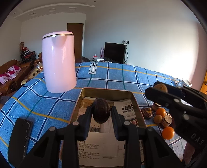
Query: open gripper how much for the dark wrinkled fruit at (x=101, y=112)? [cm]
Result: 2.6 cm
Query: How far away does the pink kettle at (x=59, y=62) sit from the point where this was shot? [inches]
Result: 8.6 in
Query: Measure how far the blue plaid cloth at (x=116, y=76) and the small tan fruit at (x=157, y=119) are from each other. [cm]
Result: 27.1 cm
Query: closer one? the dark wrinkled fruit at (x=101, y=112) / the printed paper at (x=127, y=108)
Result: the dark wrinkled fruit
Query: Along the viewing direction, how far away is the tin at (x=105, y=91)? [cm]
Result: 23.0 cm
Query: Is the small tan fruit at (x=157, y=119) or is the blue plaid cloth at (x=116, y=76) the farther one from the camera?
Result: the blue plaid cloth
